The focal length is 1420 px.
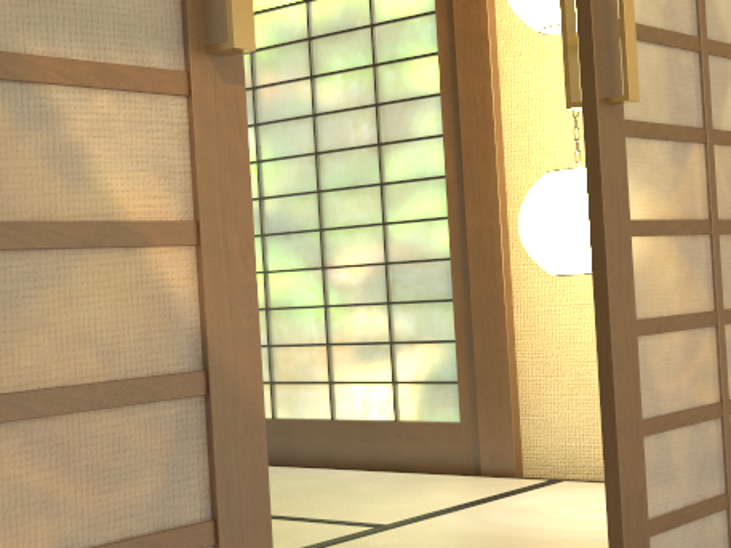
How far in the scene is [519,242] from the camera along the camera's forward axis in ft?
16.6

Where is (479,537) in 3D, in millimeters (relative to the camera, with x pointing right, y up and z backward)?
(300, -706, -3854)

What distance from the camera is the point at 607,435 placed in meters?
2.54

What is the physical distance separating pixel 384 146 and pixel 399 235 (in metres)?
0.34

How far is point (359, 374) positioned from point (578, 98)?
2.99 meters

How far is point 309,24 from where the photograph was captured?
219 inches

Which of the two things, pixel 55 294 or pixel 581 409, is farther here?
pixel 581 409

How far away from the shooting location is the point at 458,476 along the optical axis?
16.6 feet

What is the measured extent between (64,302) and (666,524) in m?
1.51

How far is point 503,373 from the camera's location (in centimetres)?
504

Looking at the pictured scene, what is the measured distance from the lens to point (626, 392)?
2.56 meters

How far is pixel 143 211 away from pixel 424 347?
3.73 metres

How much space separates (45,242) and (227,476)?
0.39m

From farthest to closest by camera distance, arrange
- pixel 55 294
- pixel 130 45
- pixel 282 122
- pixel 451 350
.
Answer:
1. pixel 282 122
2. pixel 451 350
3. pixel 130 45
4. pixel 55 294

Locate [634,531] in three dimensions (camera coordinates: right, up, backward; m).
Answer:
(0.47, -0.45, -2.56)

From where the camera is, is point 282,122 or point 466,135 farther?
point 282,122

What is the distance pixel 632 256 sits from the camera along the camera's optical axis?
2.61m

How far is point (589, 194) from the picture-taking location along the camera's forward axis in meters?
2.55

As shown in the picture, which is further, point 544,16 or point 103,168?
point 544,16

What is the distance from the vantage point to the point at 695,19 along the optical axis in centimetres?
291

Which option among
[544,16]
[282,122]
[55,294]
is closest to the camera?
[55,294]

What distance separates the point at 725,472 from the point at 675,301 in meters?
0.39

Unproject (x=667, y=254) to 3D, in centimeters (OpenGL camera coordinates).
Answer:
(56, 4, -275)
